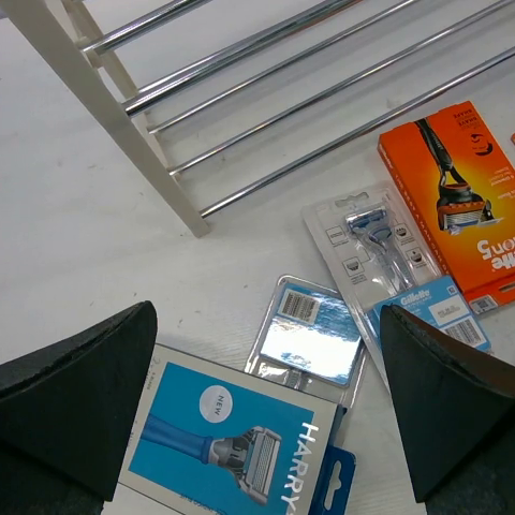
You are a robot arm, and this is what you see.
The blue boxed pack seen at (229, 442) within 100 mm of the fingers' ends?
No
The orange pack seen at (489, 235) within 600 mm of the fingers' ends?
Yes
